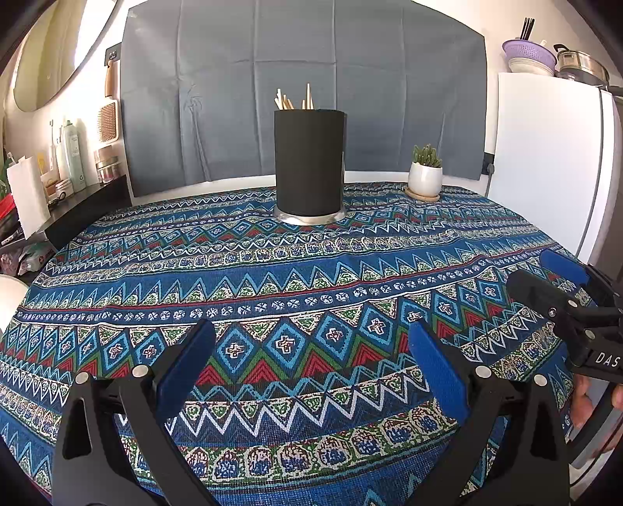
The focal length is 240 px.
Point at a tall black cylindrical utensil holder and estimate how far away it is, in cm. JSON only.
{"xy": [308, 137], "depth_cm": 29.5}
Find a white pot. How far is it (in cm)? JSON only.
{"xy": [425, 180], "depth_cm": 45.2}
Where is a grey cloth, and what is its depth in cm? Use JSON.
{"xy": [204, 67], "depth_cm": 41.9}
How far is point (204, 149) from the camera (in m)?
0.533
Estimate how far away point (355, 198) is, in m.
0.454
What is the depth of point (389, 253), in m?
0.277
